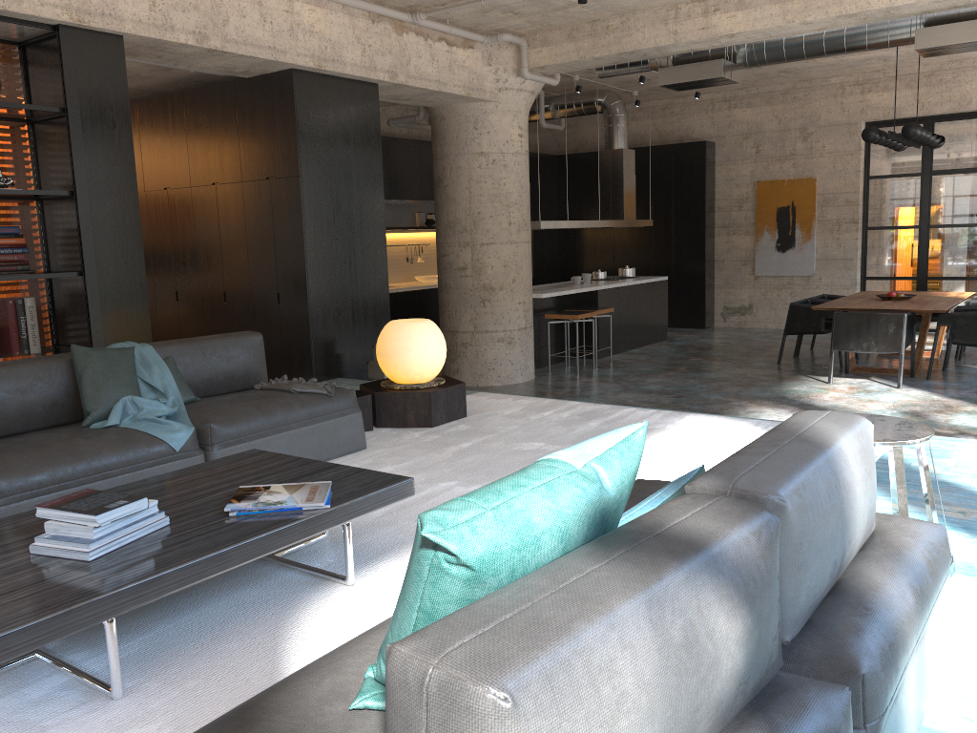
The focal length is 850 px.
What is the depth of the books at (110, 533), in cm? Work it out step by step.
Opposite edges: (29, 549), (168, 519)
Physical size ≈ 43.0 cm
Size in pixels = √((168 − 29)² + (549 − 519)²) = 142 px
Distance from the camera = focal length × physical size / size in pixels = 850 × 43.0 / 142 = 257.4 cm
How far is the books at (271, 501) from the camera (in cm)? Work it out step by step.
Opposite edges: (226, 503), (330, 497)
Physical size ≈ 35.3 cm
Size in pixels = √((330 − 226)² + (503 − 497)²) = 104 px
Distance from the camera = focal length × physical size / size in pixels = 850 × 35.3 / 104 = 288.5 cm
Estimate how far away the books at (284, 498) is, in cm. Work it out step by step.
Opposite edges: (226, 504), (330, 498)
Physical size ≈ 35.2 cm
Size in pixels = √((330 − 226)² + (504 − 498)²) = 104 px
Distance from the camera = focal length × physical size / size in pixels = 850 × 35.2 / 104 = 287.7 cm
